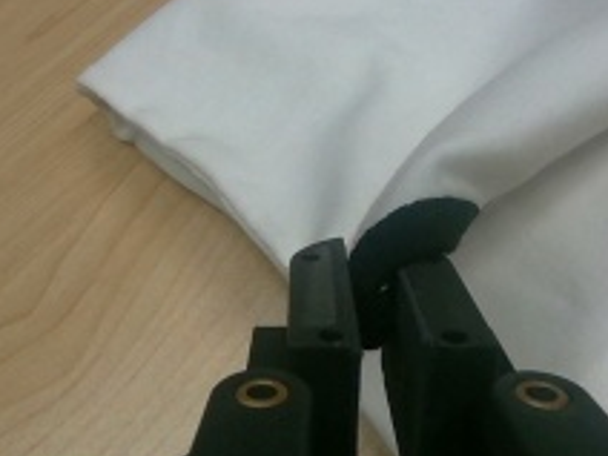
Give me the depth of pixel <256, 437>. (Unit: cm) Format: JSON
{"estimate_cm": 6.1}
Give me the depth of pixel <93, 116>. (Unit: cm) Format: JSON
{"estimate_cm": 21.6}
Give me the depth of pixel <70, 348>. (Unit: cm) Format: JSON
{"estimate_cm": 16.7}
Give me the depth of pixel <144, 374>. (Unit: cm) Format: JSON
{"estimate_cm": 15.8}
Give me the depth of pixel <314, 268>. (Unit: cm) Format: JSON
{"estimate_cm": 9.8}
